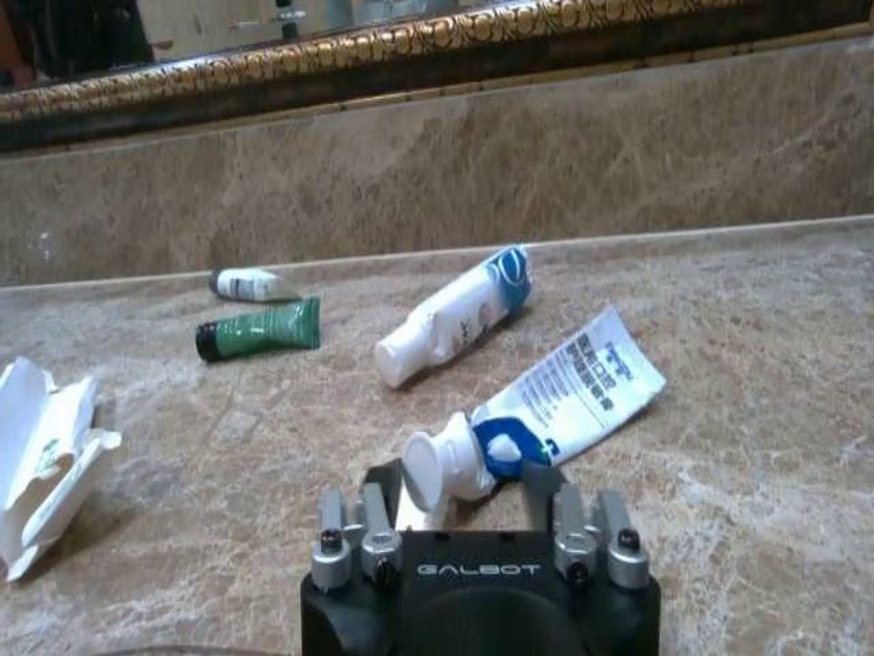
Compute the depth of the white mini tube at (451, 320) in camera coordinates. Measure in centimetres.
31.8cm
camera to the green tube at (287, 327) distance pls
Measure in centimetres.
37.0cm
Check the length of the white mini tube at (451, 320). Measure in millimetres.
135mm
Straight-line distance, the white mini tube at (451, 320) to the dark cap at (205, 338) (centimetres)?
20.6cm
